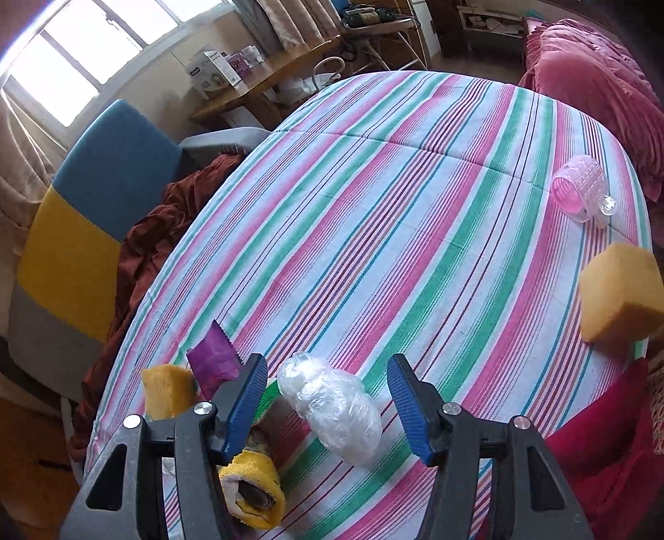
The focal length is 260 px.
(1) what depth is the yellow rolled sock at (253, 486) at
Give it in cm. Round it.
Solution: Approximately 12 cm
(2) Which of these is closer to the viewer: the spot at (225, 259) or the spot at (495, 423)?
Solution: The spot at (495, 423)
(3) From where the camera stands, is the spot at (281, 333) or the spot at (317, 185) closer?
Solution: The spot at (281, 333)
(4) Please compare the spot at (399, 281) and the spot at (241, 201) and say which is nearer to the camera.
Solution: The spot at (399, 281)
